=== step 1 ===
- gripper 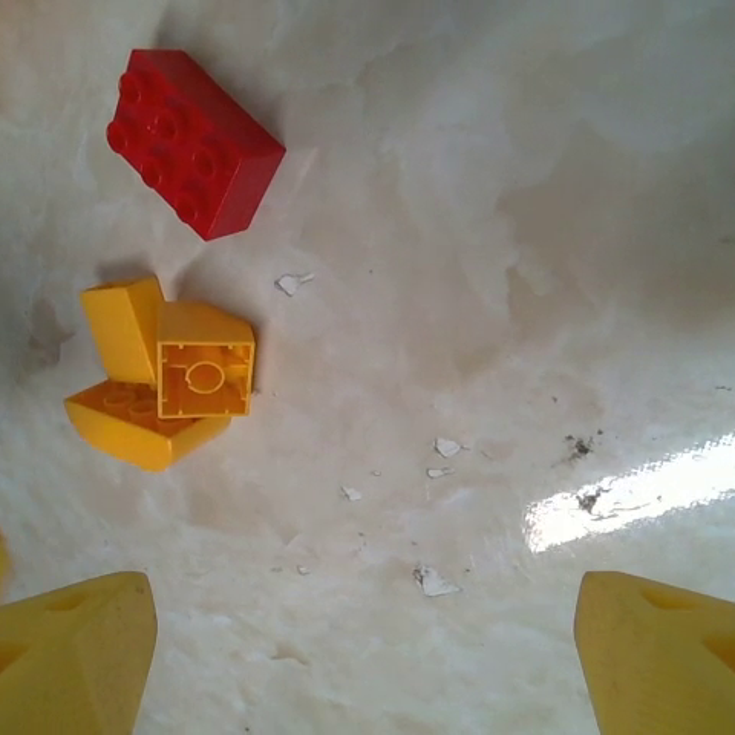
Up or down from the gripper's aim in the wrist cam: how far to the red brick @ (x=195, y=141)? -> 0.058 metres up
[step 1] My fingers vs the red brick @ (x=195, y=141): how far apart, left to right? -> 0.047 metres left
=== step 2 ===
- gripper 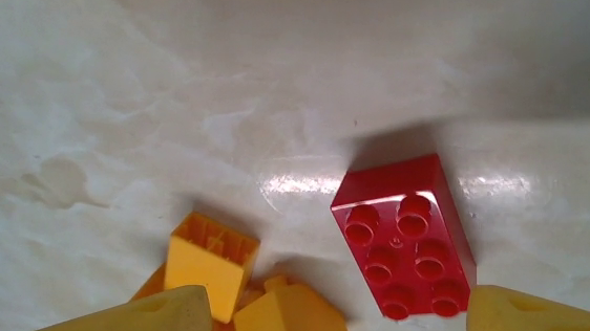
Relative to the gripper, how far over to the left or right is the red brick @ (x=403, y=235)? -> 0.019 metres right
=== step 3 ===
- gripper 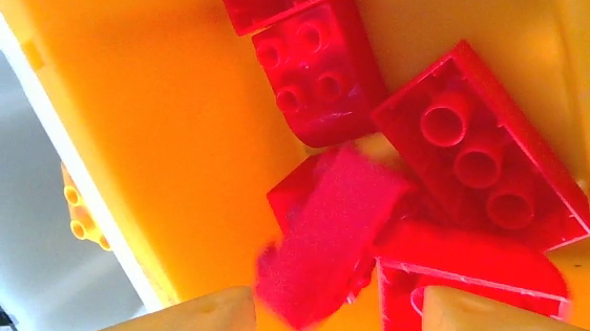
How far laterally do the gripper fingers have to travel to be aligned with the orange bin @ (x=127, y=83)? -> 0.056 metres left
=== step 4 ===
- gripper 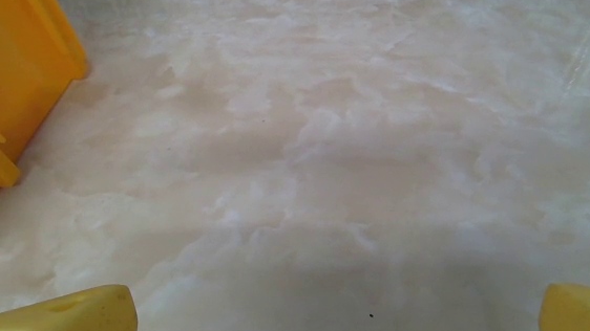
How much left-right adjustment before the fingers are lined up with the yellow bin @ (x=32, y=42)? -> 0.174 metres left
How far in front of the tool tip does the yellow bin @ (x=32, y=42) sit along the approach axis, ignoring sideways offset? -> 0.169 metres
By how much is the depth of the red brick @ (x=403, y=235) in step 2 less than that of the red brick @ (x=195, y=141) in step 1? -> 0.052 metres
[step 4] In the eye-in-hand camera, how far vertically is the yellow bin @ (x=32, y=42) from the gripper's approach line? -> 0.026 metres up
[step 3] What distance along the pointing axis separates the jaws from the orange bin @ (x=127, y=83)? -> 0.037 metres
